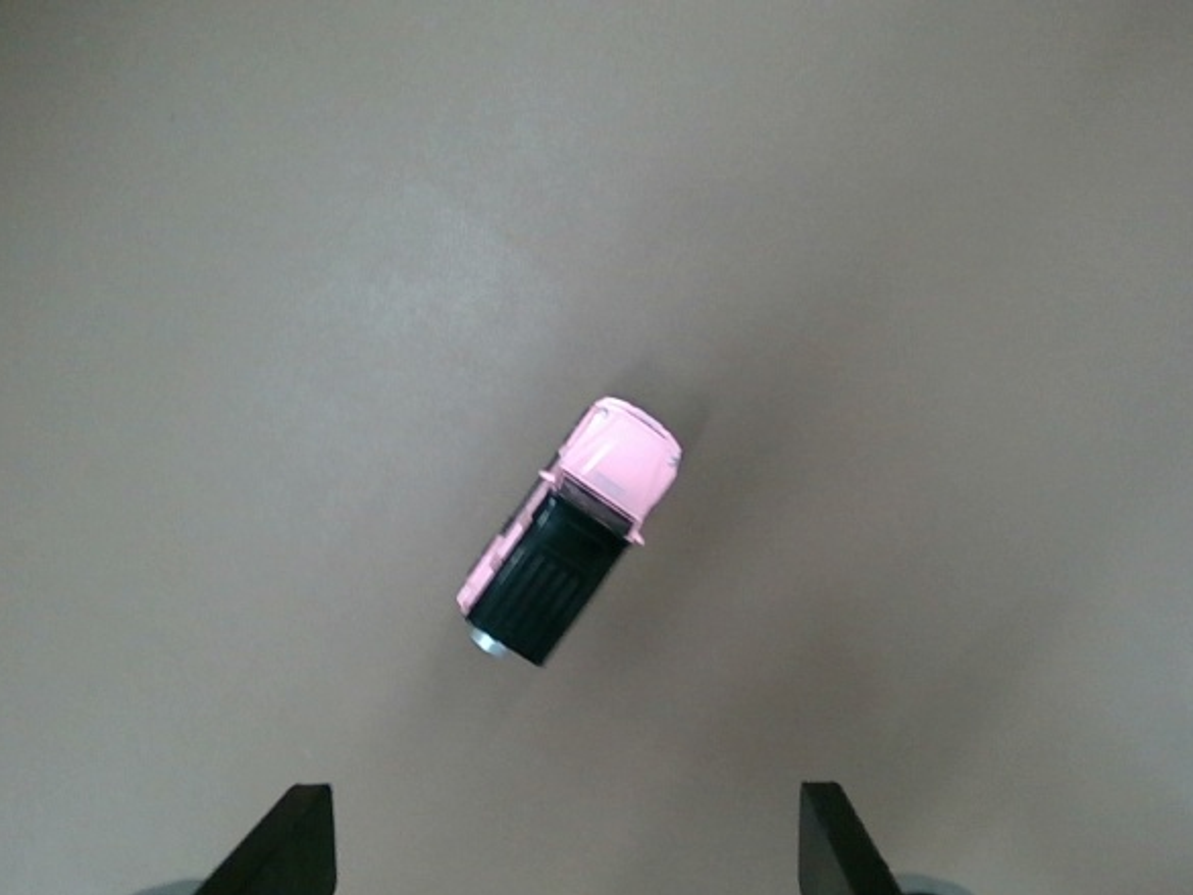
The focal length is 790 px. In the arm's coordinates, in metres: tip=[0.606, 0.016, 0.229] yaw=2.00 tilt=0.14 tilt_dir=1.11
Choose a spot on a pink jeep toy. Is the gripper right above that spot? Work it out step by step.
Pink jeep toy: pixel (586, 508)
Spot straight below the gripper: (555, 555)
Offset right in the image: about 0.015 m
Offset up in the image: about 0.020 m
Image right, in the arm's axes = (cos(yaw), sin(yaw)) = (cos(2.00), sin(2.00)) = (-0.416, 0.909)
Image up, in the arm's axes = (-sin(yaw), cos(yaw)) = (-0.909, -0.416)
Move = offset right * image right + offset up * image up = 0.015 * (-0.416, 0.909) + 0.020 * (-0.909, -0.416) = (-0.024, 0.005) m
New position = tip + move = (0.606, 0.016) + (-0.024, 0.005) = (0.582, 0.021) m
Length of the move = sqrt((-0.024)^2 + 0.005^2) = 0.025 m
Lined up (within 0.02 m)? 0.025 >= 0.02, so no
